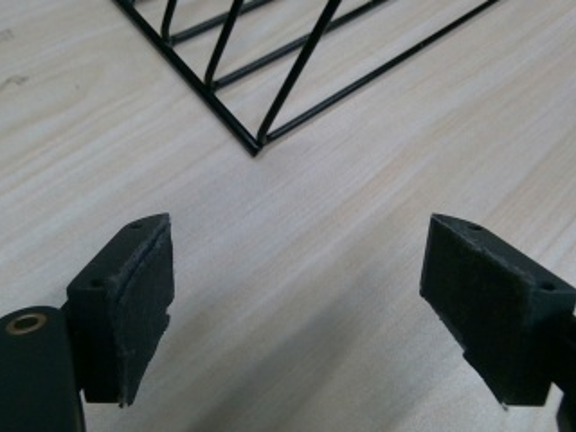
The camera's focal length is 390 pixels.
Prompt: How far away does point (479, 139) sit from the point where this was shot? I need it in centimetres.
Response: Roughly 17.0 cm.

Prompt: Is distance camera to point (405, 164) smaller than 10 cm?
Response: nope

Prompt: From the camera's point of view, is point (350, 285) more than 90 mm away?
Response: yep

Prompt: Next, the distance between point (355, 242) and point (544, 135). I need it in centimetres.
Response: Best guess: 10.3 cm.

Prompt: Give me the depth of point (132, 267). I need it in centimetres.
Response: 7.1 cm.

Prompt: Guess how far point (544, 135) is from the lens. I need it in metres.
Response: The camera is 0.175 m from point (544, 135).

